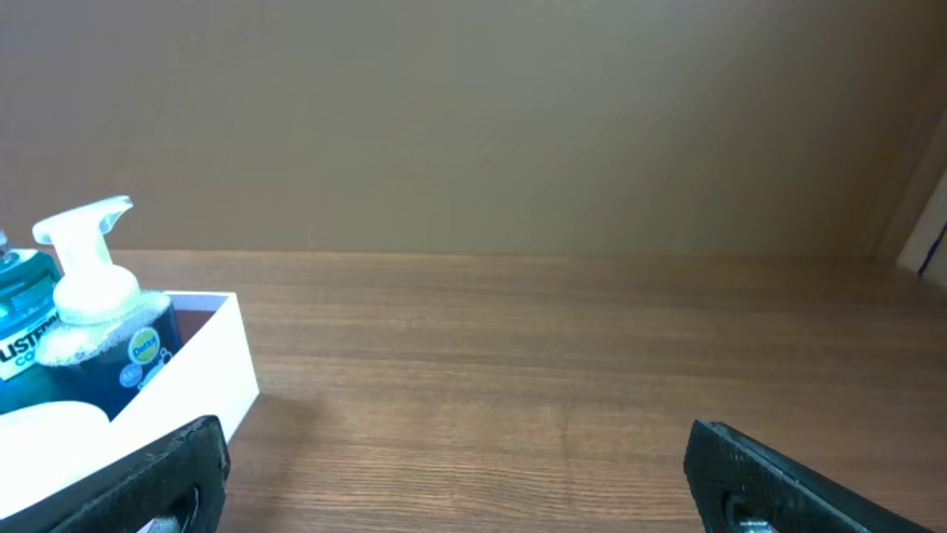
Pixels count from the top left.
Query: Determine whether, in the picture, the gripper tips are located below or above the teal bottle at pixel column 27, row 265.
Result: Below.
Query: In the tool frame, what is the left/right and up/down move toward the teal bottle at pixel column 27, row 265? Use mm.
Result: 280 millimeters to the left, then 54 millimeters down.
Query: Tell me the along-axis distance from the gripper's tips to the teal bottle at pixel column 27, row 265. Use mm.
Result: 199 millimeters.
